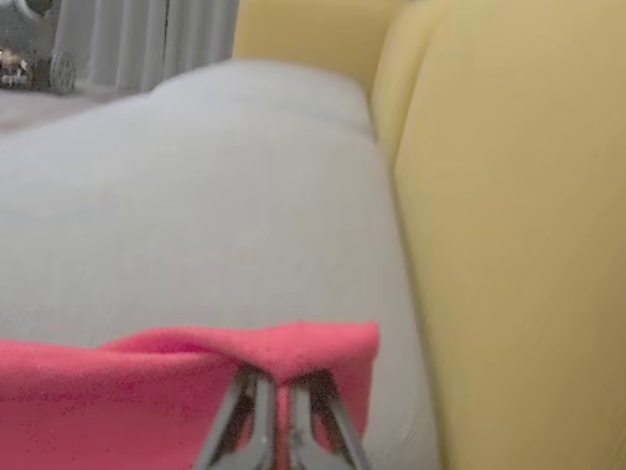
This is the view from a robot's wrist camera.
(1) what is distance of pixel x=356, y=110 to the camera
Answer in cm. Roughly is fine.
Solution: 181 centimeters
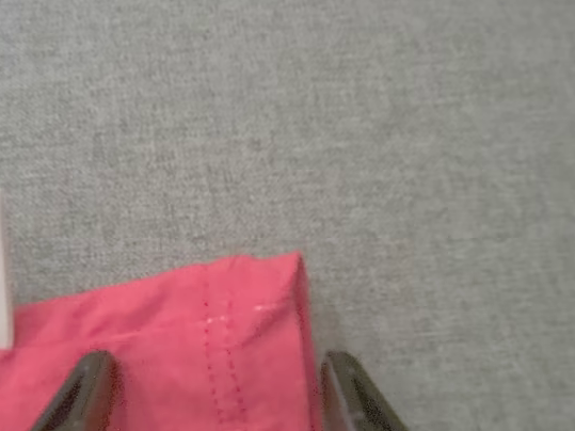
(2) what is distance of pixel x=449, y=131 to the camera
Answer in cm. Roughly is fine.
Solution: 15 centimeters
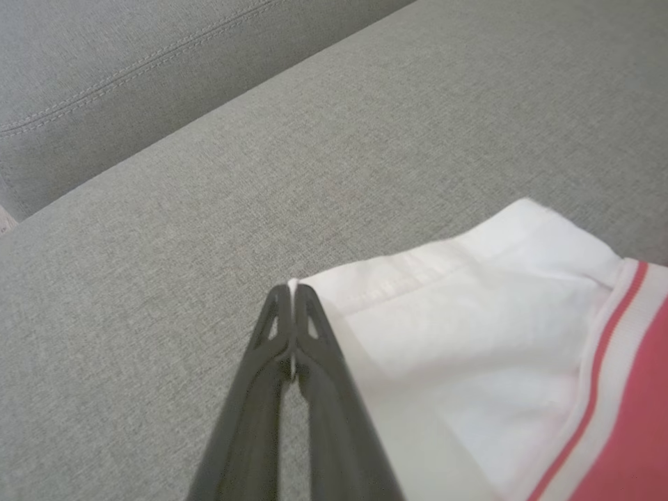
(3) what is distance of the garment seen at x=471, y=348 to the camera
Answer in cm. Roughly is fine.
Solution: 13 centimeters
